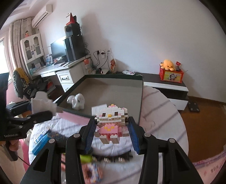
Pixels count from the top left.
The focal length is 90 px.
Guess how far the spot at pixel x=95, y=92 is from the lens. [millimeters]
372 mm
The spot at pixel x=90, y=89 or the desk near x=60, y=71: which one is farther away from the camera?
The desk near x=60, y=71
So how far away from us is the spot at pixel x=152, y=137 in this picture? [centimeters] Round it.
7 cm
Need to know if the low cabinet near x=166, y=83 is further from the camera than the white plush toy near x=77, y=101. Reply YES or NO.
YES
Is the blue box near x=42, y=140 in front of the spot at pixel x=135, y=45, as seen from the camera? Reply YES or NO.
YES
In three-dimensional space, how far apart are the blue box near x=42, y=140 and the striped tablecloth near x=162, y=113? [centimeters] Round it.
39 cm
